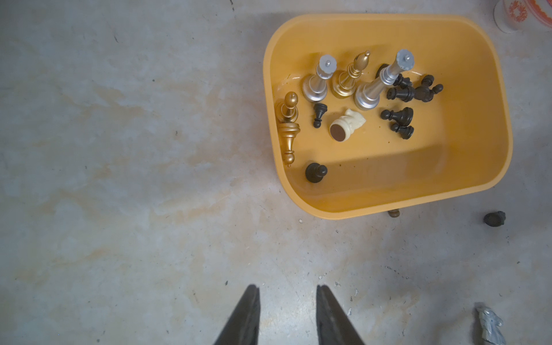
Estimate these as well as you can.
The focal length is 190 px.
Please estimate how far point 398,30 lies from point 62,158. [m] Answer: roughly 0.341m
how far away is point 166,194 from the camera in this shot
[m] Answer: roughly 0.195m
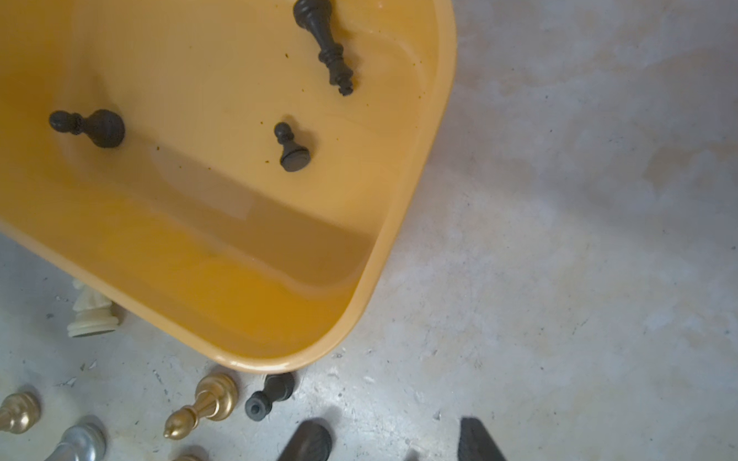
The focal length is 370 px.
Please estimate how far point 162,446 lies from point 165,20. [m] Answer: roughly 0.242m
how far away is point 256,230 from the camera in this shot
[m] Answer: roughly 0.212m
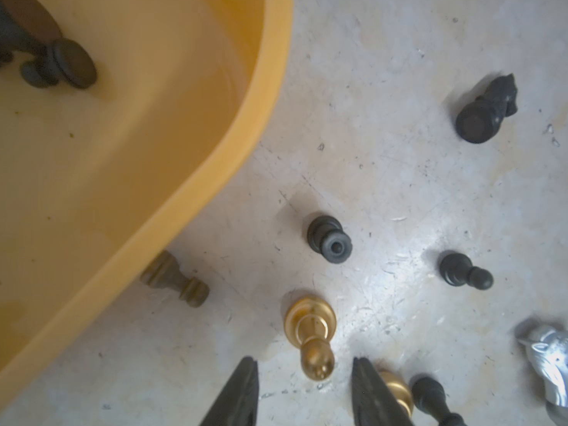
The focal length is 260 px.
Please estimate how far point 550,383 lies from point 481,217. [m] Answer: roughly 0.086m
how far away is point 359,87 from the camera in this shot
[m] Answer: roughly 0.115m
